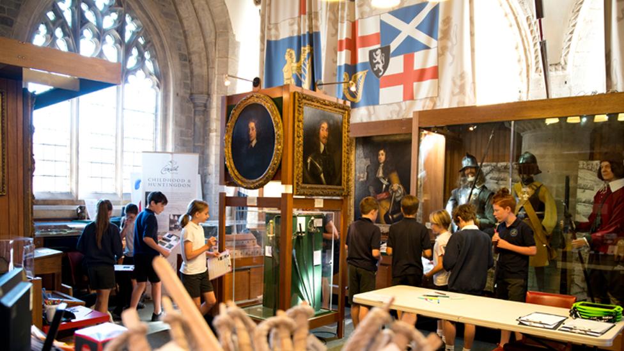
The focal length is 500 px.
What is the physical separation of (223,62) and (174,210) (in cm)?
399

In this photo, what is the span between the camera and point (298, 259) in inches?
208

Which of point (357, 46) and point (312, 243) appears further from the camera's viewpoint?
point (357, 46)

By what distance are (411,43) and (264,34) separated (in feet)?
10.8

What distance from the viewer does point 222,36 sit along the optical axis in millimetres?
11203

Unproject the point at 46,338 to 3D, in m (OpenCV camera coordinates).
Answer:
(-0.78, 0.48, 1.46)

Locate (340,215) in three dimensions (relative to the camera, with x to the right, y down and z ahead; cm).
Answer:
(33, 47, 581)

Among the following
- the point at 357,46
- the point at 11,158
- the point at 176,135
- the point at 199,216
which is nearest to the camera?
the point at 11,158

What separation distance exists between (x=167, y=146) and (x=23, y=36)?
3520 mm

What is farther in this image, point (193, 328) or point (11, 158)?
point (11, 158)

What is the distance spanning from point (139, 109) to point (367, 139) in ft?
19.1

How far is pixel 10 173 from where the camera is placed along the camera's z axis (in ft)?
12.0

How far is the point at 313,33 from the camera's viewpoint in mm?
8680

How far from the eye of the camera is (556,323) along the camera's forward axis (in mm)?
3244

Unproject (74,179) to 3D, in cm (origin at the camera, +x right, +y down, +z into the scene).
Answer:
(-457, 7, 956)

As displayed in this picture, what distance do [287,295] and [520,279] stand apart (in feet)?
7.34

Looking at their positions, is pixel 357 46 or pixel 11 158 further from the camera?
pixel 357 46

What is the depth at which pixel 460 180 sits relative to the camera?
595 centimetres

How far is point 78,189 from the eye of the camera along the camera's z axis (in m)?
9.59

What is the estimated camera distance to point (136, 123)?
10750 mm

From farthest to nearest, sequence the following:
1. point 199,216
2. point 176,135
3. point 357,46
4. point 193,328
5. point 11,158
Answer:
point 176,135, point 357,46, point 199,216, point 11,158, point 193,328

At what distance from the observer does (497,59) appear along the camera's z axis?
11.1 metres

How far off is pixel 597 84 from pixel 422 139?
22.1ft
